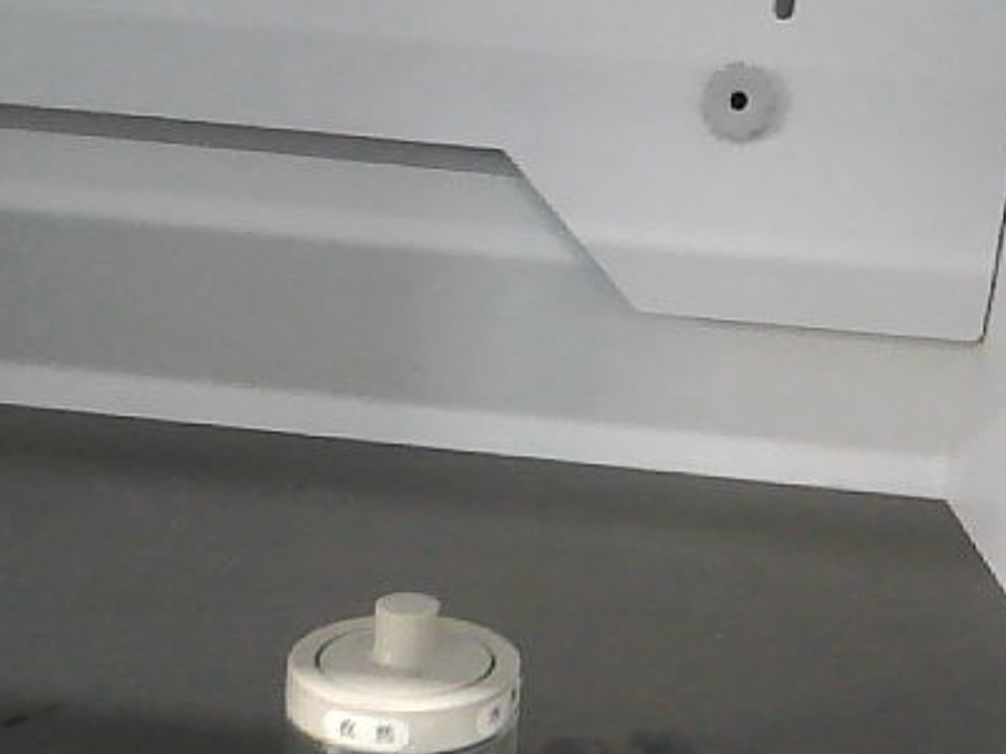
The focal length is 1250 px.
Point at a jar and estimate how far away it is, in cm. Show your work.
Position in the image: (399, 694)
Opposite edges: (291, 747), (515, 747)
Apparent span = 515 - 291 = 224 px
Real span ≈ 7.5 cm
Depth = focal length × real span / apparent span = 1250 × 7.5 / 224 = 41.9 cm
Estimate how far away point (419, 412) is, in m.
1.001
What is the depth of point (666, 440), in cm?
99.0
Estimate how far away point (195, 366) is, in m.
1.006
